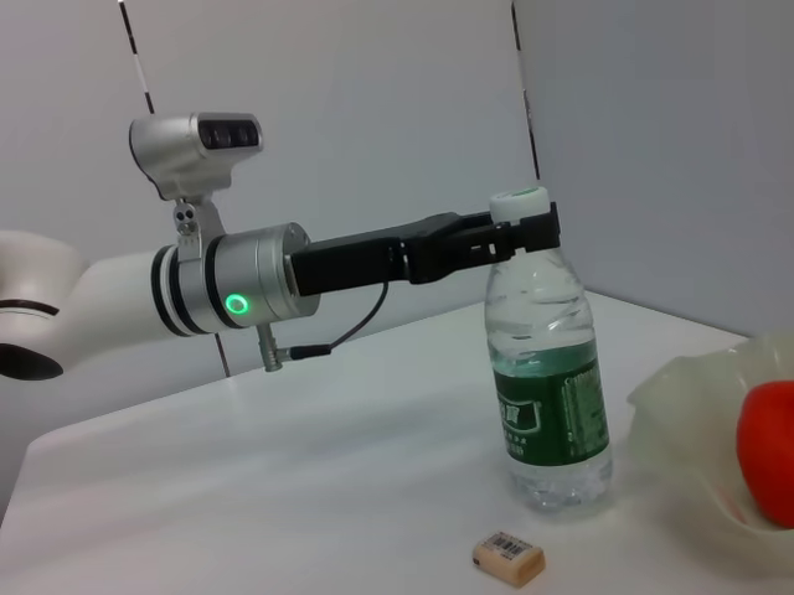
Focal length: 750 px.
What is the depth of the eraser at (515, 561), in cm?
36.9
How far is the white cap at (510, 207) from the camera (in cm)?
39.4
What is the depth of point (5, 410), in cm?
75.6
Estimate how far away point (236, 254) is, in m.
0.44
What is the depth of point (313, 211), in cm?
81.9
